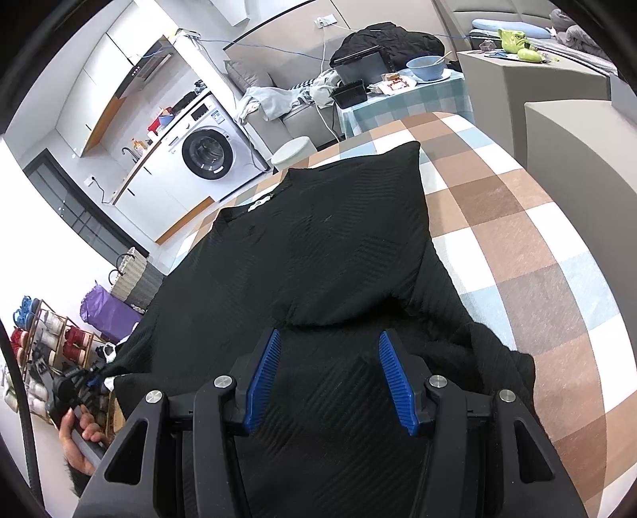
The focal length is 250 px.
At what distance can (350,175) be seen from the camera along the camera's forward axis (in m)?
0.34

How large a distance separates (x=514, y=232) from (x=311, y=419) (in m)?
0.23

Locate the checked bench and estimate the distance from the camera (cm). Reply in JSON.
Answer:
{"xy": [518, 239], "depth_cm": 17.1}

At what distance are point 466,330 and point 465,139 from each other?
30.3 centimetres

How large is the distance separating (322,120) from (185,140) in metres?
1.35

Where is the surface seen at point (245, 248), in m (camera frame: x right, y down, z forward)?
(-0.124, -0.039, 0.352)

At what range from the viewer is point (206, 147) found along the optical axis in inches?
76.51

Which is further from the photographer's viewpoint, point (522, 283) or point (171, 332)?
point (171, 332)

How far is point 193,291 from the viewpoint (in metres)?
0.36

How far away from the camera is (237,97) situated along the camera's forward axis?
1.64 metres

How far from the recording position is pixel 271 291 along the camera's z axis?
262 millimetres

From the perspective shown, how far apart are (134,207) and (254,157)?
1975 mm

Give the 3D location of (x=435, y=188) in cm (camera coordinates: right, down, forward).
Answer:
(12.5, -9.9, 25.3)

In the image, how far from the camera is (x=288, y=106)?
5.095 feet

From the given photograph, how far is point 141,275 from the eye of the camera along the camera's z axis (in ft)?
4.49

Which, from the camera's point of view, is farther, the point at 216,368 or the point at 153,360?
the point at 153,360

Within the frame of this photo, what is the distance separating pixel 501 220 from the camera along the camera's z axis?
0.19m

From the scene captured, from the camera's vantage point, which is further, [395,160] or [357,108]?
[357,108]
